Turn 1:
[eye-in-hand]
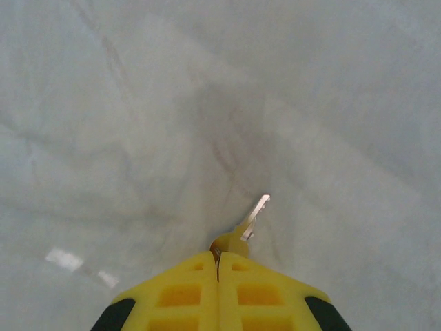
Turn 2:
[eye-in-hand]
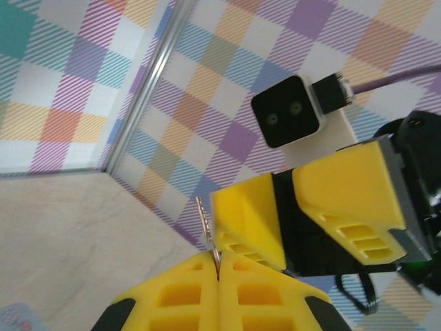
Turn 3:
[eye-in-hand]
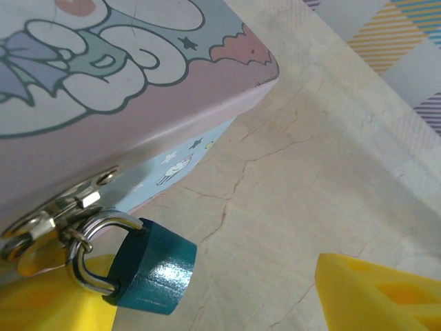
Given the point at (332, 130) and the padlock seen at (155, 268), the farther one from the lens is the point at (332, 130).
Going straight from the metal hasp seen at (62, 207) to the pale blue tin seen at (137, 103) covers 26 millimetres.
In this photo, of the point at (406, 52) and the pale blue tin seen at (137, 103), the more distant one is the point at (406, 52).
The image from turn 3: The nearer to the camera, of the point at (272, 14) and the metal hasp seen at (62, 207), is the metal hasp seen at (62, 207).
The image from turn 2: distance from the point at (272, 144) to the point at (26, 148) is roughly 649 millimetres
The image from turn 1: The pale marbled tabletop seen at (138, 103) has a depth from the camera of 88 millimetres.
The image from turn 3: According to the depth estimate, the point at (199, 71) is 75 millimetres from the camera.
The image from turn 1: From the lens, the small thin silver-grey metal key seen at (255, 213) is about 94 millimetres away.
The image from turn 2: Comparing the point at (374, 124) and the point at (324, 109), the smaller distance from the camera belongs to the point at (324, 109).
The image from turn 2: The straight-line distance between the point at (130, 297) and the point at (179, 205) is 763 millimetres.
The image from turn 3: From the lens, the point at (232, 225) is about 145 millimetres away.
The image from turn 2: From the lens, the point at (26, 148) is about 626 millimetres away.
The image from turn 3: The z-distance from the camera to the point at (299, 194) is 187 millimetres.
